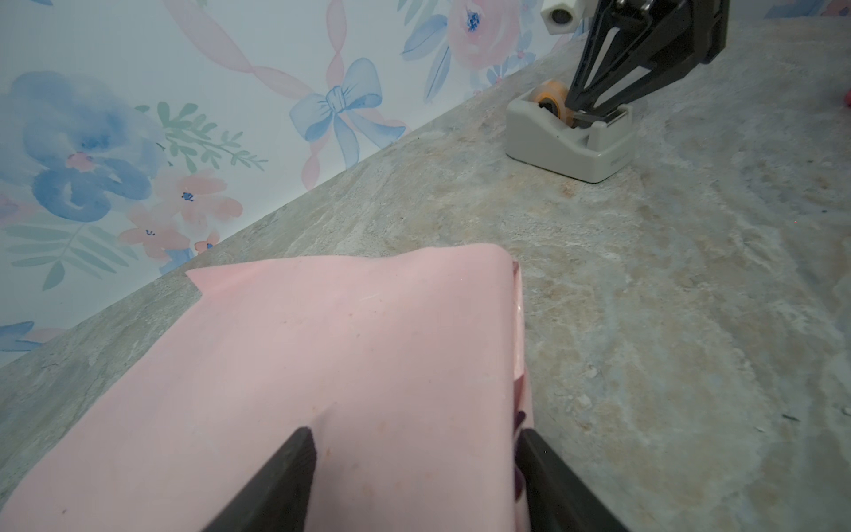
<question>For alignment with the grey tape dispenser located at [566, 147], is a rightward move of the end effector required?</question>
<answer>Yes.</answer>
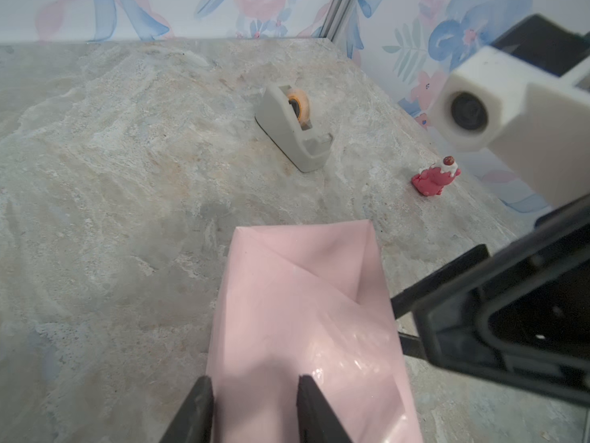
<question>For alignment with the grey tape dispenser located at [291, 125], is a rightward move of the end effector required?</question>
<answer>Yes.</answer>
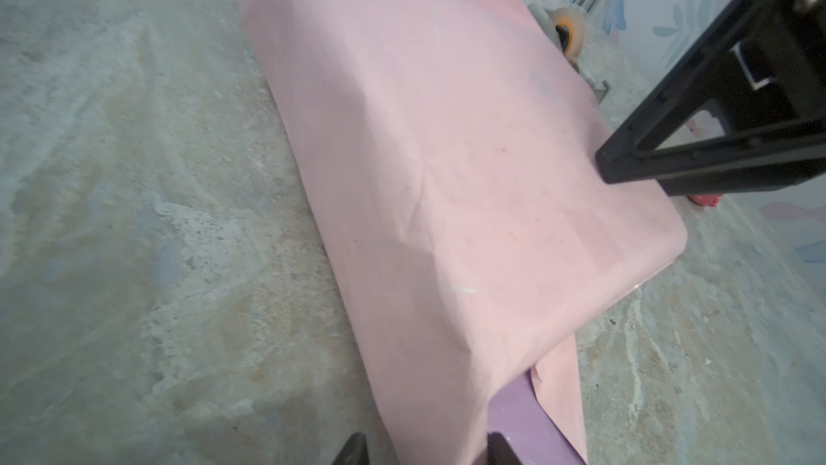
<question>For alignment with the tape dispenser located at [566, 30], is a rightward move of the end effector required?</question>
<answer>Yes.</answer>
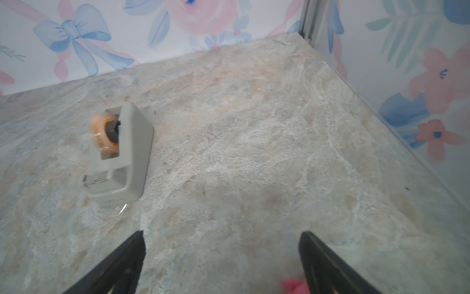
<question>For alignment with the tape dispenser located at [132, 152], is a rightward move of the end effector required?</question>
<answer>No.</answer>
